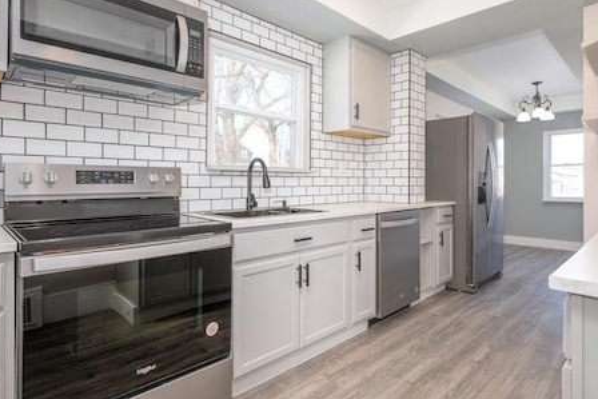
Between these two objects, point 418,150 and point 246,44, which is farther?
point 418,150

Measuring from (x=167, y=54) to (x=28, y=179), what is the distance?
2.71 ft

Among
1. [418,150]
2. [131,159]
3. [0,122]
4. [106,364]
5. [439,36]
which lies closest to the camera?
[106,364]

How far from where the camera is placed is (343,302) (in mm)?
2470

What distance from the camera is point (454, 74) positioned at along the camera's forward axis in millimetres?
4355

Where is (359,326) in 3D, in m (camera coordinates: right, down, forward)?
(0.46, 0.92, 2.68)

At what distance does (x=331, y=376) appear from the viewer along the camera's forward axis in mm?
2123

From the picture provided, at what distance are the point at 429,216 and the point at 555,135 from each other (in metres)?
4.02

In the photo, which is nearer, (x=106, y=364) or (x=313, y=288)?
(x=106, y=364)

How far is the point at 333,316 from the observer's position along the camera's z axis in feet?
7.86

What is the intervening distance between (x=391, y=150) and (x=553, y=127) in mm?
4088

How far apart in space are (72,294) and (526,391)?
2208mm

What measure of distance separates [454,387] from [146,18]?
247 centimetres

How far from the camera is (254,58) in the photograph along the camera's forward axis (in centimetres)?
268

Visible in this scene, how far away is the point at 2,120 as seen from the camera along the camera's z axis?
168 cm

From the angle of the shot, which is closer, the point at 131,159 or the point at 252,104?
the point at 131,159

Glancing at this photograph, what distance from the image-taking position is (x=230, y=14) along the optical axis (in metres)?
2.46

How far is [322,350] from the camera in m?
2.41

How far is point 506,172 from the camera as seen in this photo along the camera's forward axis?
20.4 ft

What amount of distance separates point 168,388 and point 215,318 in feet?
1.03

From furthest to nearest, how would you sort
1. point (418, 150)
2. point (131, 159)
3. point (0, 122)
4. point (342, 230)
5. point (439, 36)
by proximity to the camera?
point (418, 150), point (439, 36), point (342, 230), point (131, 159), point (0, 122)

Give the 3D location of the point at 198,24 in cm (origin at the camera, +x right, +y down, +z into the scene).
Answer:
(-51, -91, 181)

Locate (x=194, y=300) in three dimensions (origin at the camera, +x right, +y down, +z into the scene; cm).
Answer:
(-45, 44, 164)
